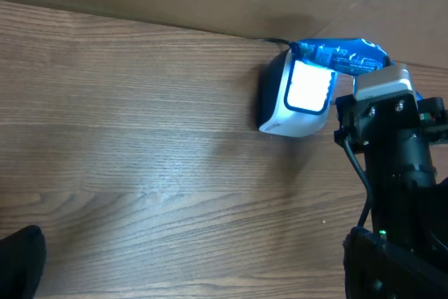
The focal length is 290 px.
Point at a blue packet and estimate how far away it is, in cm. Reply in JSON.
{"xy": [352, 56], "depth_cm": 32.3}
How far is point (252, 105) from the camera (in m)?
0.465
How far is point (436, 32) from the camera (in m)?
0.472
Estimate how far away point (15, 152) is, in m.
0.359
